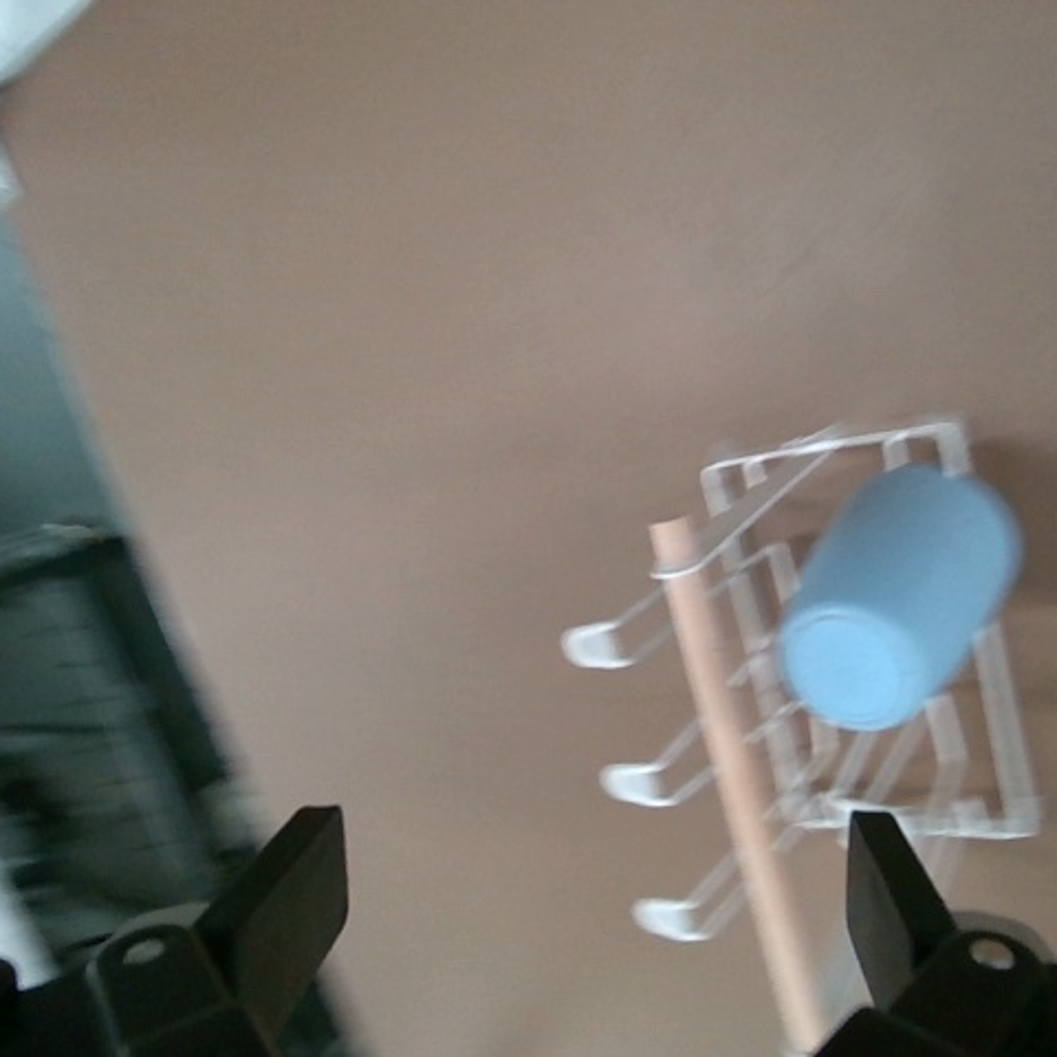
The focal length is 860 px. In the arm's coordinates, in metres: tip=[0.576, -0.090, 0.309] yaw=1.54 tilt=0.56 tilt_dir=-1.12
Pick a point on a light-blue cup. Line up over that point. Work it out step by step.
Light-blue cup: at (901, 597)
Spot straight below the gripper: (844, 579)
Offset right in the image ≈ 0.021 m
Offset up in the image ≈ -0.003 m
Image right, in the arm's axes = (cos(yaw), sin(yaw)) = (cos(1.54), sin(1.54)) = (0.031, 1.000)
Image up, in the arm's axes = (-sin(yaw), cos(yaw)) = (-1.000, 0.031)
Move = offset right × image right + offset up × image up = 0.021 × (0.031, 1.000) + (-0.003) × (-1.000, 0.031) = (0.004, 0.021) m
Target = tip + move = (0.576, -0.090) + (0.004, 0.021) = (0.580, -0.069) m
Distance to move = √(0.004² + 0.021²) = 0.021 m
Lined up to begin with (within 0.02 m)? 0.021 ≥ 0.02, so no
